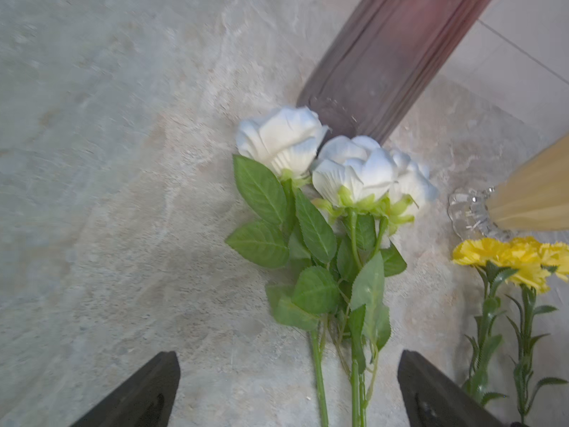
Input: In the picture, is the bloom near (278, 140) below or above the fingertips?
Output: The bloom near (278, 140) appears above the fingertips in the picture.
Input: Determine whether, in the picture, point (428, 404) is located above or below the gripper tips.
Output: Point (428, 404) appears below the gripper tips in the picture.
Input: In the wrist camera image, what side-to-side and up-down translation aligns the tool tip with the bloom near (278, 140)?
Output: Approximately 0.009 metres left and 0.058 metres up.
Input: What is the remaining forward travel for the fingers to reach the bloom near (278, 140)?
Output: Approximately 0.129 metres.
